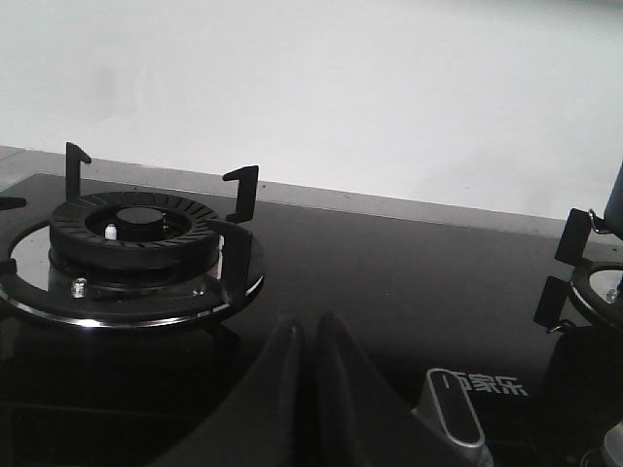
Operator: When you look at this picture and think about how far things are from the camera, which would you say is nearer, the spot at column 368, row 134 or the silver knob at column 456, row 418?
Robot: the silver knob at column 456, row 418
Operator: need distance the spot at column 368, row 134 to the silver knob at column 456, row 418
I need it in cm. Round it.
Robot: about 44 cm
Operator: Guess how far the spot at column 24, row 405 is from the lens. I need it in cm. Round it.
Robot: about 21 cm
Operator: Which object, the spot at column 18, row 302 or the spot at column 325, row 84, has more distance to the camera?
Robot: the spot at column 325, row 84
